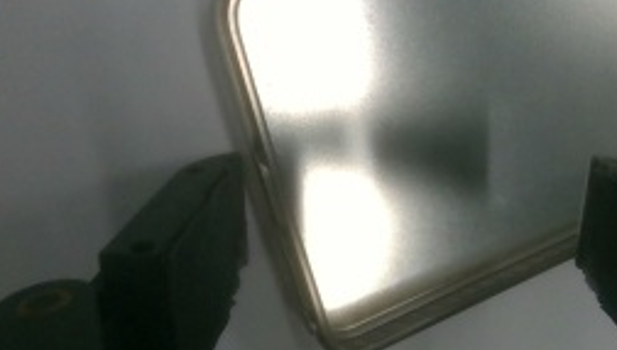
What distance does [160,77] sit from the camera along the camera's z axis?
0.095 m

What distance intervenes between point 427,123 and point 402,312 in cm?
4.3

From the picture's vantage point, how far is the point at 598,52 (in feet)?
0.391

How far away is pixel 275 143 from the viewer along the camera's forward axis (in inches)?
4.07

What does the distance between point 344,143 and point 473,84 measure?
32mm

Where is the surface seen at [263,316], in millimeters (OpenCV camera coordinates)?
(-9, 29, 111)

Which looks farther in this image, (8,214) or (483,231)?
(483,231)

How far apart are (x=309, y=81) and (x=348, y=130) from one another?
0.50 inches

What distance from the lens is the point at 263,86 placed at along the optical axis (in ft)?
0.329

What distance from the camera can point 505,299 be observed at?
12.7 centimetres

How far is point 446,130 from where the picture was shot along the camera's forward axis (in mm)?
113

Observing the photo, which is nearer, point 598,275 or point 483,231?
point 598,275

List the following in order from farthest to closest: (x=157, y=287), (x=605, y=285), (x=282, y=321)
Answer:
(x=282, y=321), (x=605, y=285), (x=157, y=287)

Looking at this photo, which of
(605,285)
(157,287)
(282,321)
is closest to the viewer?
(157,287)

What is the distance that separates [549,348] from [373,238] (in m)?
0.062

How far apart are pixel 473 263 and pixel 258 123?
0.201 feet

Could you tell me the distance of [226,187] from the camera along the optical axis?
8.1 centimetres

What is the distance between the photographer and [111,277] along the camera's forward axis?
0.211ft

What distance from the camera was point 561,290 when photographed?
0.132 metres

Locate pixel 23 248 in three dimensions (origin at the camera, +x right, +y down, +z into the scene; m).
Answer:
(-0.048, 0.012, 0.096)

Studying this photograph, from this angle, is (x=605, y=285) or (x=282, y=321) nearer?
(x=605, y=285)

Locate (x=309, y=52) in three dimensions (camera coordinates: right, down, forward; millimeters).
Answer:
(0, -23, 101)
